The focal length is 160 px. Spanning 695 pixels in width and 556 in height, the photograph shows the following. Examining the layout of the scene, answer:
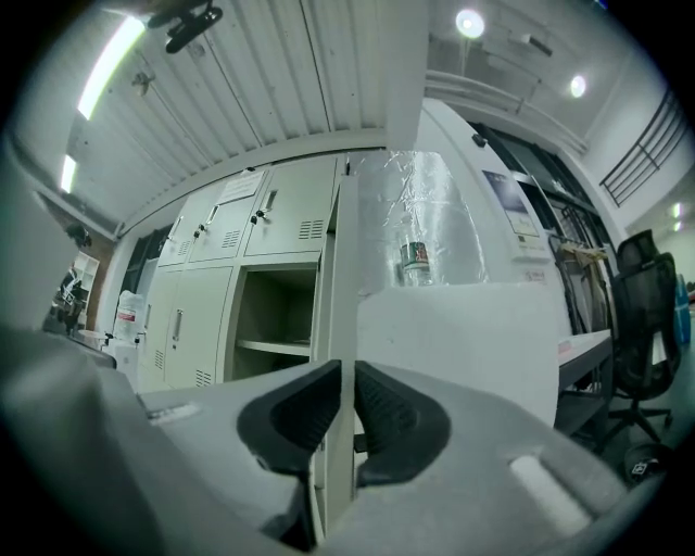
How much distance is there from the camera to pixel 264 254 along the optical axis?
436mm

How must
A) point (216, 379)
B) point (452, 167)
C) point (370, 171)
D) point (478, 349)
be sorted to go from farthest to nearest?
point (452, 167) → point (370, 171) → point (216, 379) → point (478, 349)

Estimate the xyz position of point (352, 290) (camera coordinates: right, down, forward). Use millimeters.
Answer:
(3, 8, 118)

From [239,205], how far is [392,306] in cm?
64.6

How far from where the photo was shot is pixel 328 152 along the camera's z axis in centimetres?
127.7

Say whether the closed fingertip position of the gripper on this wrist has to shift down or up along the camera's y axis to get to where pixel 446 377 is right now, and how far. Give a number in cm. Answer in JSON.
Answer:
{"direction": "down", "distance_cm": 11.8}

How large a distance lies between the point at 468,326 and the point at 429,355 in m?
0.094

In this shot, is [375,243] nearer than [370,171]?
Yes

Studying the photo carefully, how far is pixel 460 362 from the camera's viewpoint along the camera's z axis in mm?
241

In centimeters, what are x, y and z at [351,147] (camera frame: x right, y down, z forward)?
(3.0, -116.2, 121.3)

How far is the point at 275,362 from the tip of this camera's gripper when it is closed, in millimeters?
631

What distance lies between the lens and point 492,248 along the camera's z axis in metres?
0.796

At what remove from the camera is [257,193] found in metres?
0.539

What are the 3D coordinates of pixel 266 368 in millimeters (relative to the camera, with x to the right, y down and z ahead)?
(-304, 334, 533)

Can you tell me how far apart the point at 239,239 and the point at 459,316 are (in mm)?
630

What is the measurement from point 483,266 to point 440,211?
23.0 centimetres

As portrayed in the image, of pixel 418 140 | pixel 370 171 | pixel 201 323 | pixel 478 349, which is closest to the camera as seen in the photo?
pixel 478 349

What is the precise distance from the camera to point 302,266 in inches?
16.90

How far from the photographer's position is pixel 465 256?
43.2 centimetres

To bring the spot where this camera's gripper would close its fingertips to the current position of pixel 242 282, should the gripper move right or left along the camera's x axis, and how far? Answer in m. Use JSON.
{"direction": "left", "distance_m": 0.301}

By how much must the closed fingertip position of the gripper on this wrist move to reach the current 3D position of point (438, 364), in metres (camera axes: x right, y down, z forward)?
(0.163, 0.095, 0.139)

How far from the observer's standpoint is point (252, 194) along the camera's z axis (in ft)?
1.776

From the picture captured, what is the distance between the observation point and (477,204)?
0.912m

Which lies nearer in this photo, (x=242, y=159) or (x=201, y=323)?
(x=201, y=323)

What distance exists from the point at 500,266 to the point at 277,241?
1.133 metres

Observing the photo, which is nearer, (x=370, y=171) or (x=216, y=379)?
(x=216, y=379)

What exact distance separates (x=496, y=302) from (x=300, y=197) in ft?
1.983
